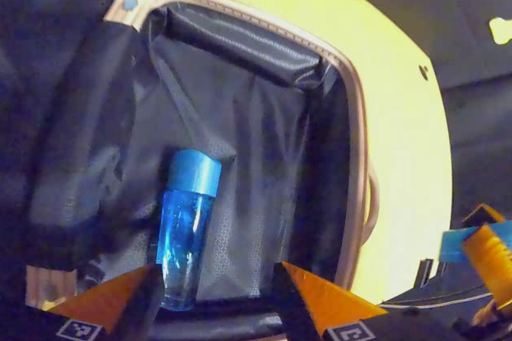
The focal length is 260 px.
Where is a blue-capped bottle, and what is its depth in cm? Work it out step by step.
Location: (194, 171)
Edges: (160, 225), (205, 234)
Span in pixels = sqrt((205 - 160)^2 + (234 - 225)^2) = 46 px
True span: about 3.4 cm
Distance from the camera = focal length * true span / span in pixels = 260 * 3.4 / 46 = 19.2 cm
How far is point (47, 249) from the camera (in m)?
0.12
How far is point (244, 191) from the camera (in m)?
0.23
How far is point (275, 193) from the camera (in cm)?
24.7
